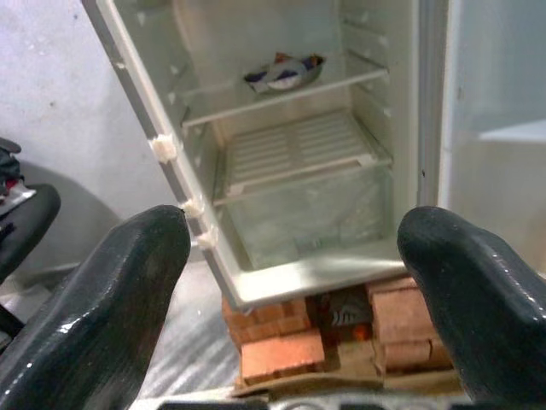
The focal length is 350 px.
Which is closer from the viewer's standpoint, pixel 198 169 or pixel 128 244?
pixel 128 244

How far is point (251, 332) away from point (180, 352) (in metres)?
0.269

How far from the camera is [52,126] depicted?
3.285ft

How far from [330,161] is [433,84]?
11.07 inches

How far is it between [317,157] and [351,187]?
0.316ft

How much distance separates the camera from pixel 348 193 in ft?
2.481

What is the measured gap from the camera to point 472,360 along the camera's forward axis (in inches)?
2.86

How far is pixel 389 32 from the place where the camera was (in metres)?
0.565

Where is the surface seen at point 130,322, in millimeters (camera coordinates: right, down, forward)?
(-28, 23, 67)

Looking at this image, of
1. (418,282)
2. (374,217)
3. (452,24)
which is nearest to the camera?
(418,282)

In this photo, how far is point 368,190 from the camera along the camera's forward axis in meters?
0.752

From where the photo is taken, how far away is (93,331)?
5.7 centimetres

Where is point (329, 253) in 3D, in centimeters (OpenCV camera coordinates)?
(13.7, 11.7, 85.1)

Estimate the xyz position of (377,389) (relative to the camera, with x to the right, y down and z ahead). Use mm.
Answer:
(245, 435, 814)

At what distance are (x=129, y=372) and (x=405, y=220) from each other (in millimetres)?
80

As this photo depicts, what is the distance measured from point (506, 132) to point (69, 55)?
985 mm

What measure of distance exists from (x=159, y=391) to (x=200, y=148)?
26.51 inches

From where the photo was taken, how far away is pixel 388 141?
69.6cm

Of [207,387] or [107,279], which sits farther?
[207,387]

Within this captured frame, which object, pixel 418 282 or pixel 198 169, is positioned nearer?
pixel 418 282

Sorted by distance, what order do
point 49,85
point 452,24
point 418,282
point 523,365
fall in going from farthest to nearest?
point 49,85 → point 452,24 → point 418,282 → point 523,365

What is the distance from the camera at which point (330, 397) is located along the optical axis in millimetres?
826

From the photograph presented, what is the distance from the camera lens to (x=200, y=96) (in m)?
0.636
